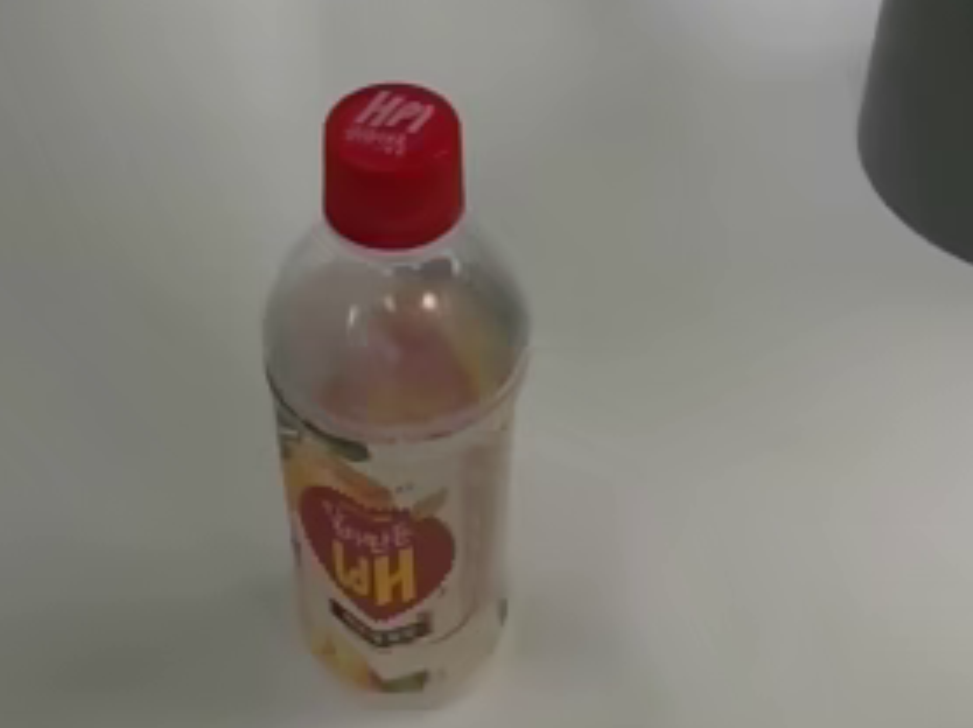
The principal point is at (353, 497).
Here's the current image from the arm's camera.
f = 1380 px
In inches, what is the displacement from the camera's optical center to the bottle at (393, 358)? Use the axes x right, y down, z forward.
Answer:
(0.4, -1.2, 12.5)
